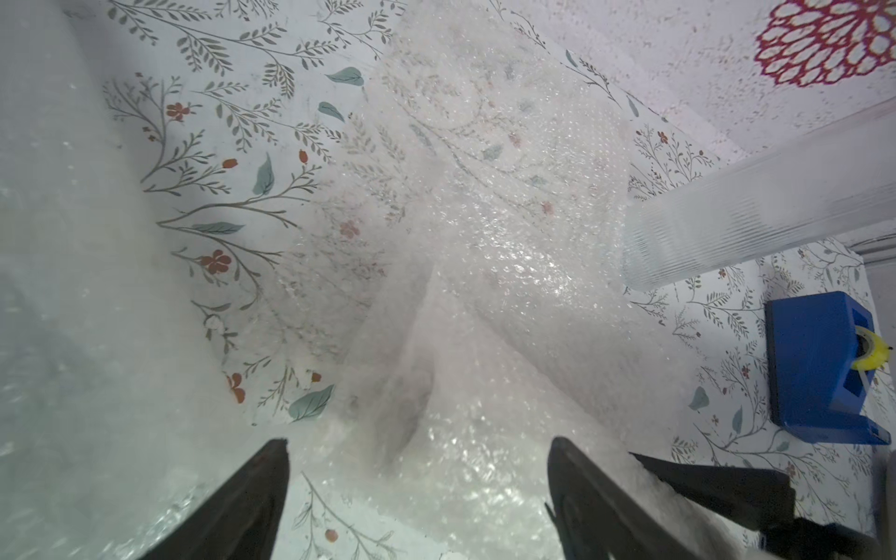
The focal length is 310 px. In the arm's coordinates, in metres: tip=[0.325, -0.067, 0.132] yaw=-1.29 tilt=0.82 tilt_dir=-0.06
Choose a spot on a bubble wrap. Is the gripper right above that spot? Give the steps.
Bubble wrap: at (452, 230)
Where the gripper would land: (367, 413)
Offset right in the image ≈ 0.065 m
Offset up in the image ≈ 0.133 m
Image right, in the arm's axes = (cos(yaw), sin(yaw)) = (cos(-1.29), sin(-1.29)) = (0.277, -0.961)
Image up, in the arm's axes = (-sin(yaw), cos(yaw)) = (0.961, 0.277)
Move = offset right × image right + offset up × image up = 0.065 × (0.277, -0.961) + 0.133 × (0.961, 0.277) = (0.146, -0.026) m
Goal = tip + move = (0.325, -0.067) + (0.146, -0.026) = (0.471, -0.093) m
Length of the move = √(0.146² + (-0.026)²) = 0.148 m
Lined up (within 0.02 m)? 0.148 ≥ 0.02, so no
